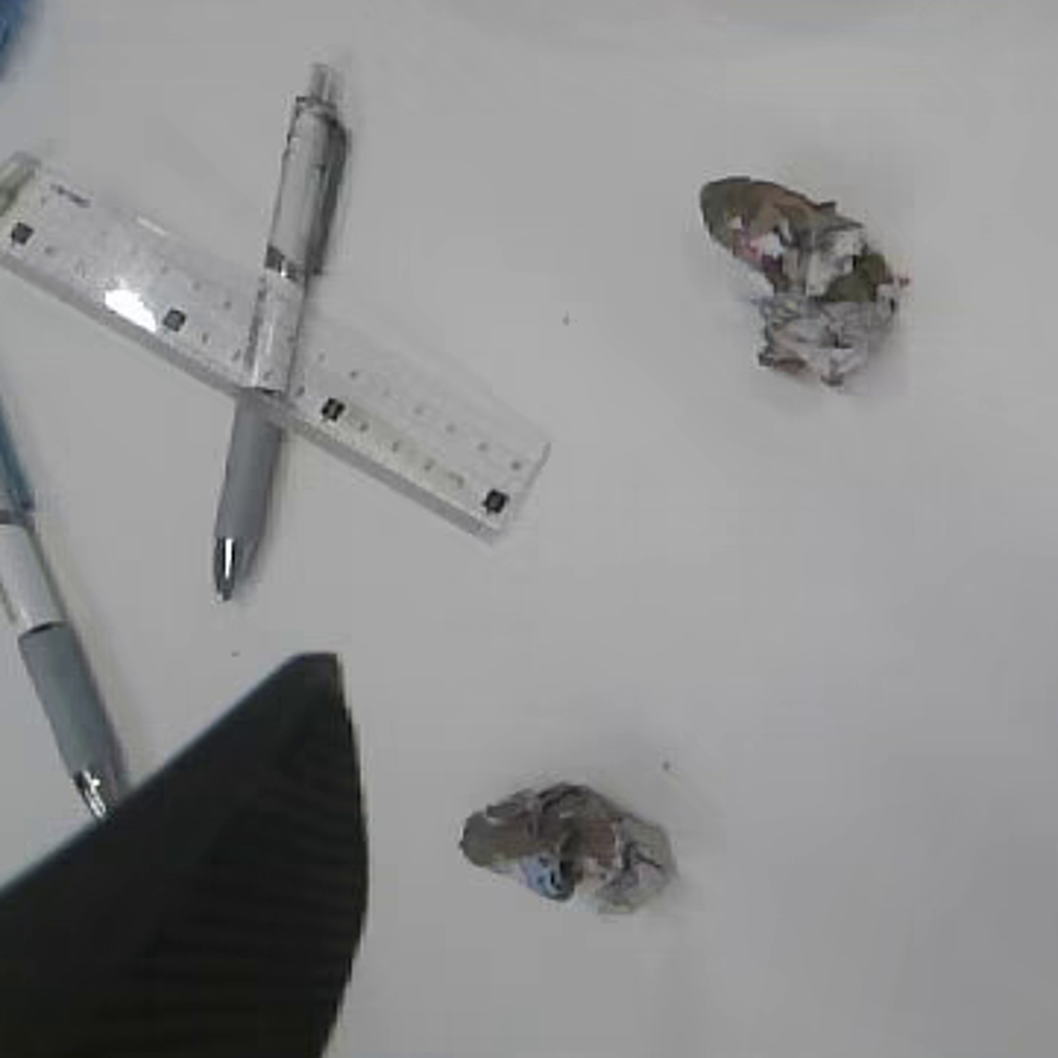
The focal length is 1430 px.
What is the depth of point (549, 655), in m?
0.361
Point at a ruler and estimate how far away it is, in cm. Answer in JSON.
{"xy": [417, 429], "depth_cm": 37.7}
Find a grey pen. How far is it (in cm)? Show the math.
Location: (320, 142)
Edges: (222, 595), (332, 71)
Size in pixels = √((332 − 222)² + (595 − 71)²) = 535 px
Physical size ≈ 15.0 cm
Depth = focal length × physical size / size in pixels = 1430 × 15.0 / 535 = 40.1 cm
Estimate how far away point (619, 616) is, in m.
0.360
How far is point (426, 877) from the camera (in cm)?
35.5
